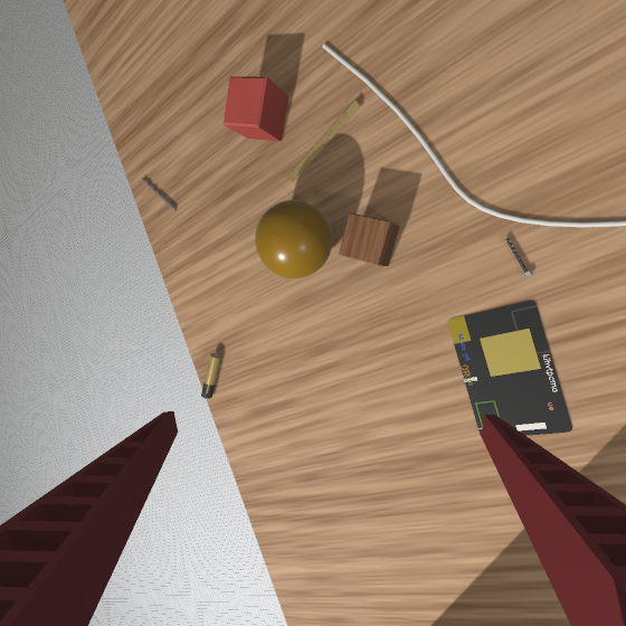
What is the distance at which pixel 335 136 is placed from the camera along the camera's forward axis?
27.2cm

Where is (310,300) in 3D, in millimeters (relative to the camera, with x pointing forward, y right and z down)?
(296, -2, -11)

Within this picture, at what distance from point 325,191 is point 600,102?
0.173 meters

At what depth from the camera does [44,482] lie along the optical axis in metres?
1.859

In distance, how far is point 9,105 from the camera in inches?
65.11

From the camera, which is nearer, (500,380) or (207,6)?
(500,380)

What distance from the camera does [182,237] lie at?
35.0 centimetres

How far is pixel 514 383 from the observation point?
235 mm

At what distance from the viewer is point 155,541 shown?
151.0 centimetres

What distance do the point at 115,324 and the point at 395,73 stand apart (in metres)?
1.526

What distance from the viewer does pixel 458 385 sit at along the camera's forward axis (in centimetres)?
25.1

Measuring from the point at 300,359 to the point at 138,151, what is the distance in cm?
27.0

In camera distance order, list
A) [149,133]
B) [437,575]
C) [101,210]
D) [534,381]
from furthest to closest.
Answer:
[101,210], [149,133], [437,575], [534,381]

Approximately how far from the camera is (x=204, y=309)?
0.347 metres

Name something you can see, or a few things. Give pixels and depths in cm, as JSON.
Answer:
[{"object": "block", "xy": [369, 239], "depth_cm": 23.9}, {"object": "cube", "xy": [256, 107], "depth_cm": 26.1}, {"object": "card", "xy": [510, 369], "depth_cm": 23.6}, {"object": "ball", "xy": [293, 239], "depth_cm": 23.7}, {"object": "battery", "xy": [211, 376], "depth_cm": 33.9}, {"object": "bolt", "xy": [518, 257], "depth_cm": 22.5}]

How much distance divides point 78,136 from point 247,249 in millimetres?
1600

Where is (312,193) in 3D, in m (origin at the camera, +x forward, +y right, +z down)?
(0.285, 0.000, -0.095)
